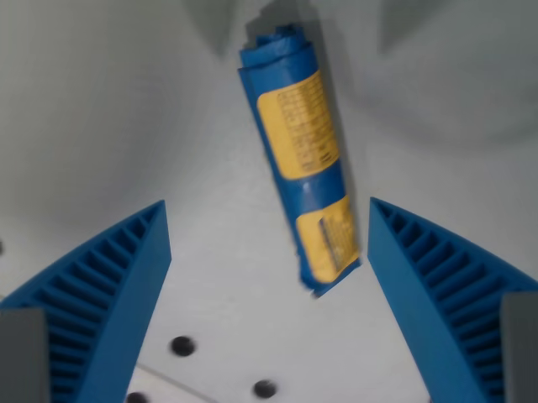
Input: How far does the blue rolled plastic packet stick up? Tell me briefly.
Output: It stands 2.8 cm high.
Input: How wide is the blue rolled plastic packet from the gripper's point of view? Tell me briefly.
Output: 3.7 cm wide.
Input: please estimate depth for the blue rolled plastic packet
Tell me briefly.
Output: It's roughly 24.8 cm from the lens.
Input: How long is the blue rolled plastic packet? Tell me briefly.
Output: around 14.4 cm
